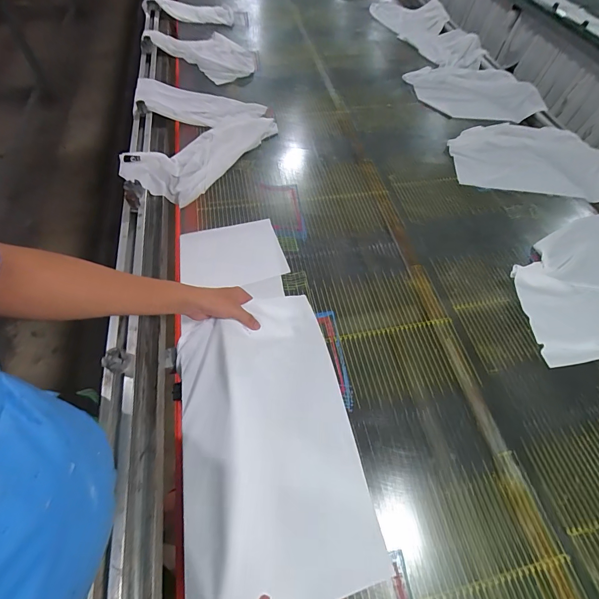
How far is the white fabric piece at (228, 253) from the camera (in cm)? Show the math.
Edges: (179, 267), (282, 248)
Physical span ≈ 23.8 cm
Apparent span = √((282 - 179)² + (267 - 248)²) = 105 px
Focal length ≈ 330 px
Depth = focal length × physical span / apparent span = 330 × 23.8 / 105 = 74.8 cm
